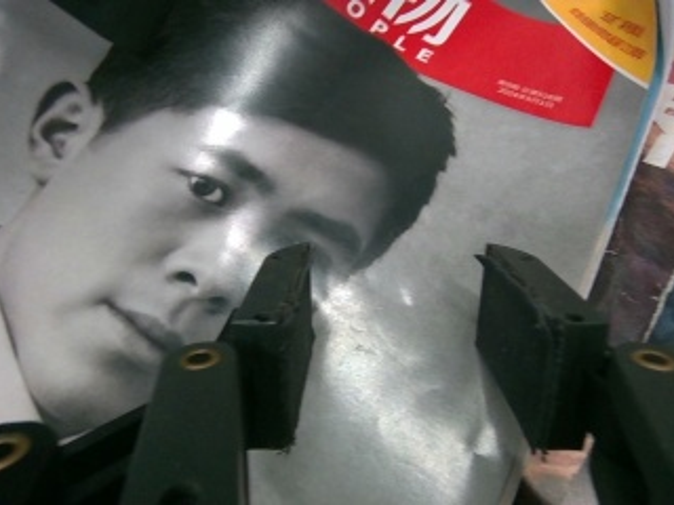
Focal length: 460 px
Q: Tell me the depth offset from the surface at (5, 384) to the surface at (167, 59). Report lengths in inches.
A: 2.2in.
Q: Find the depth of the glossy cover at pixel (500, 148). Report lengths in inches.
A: 4.9in.
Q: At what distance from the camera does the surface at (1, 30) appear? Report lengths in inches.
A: 5.8in.
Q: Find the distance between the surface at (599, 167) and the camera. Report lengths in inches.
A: 4.8in.
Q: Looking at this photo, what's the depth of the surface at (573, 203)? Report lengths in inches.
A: 4.2in.
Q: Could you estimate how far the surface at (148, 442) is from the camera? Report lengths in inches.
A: 2.0in.
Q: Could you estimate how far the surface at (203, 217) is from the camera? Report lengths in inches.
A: 4.4in.
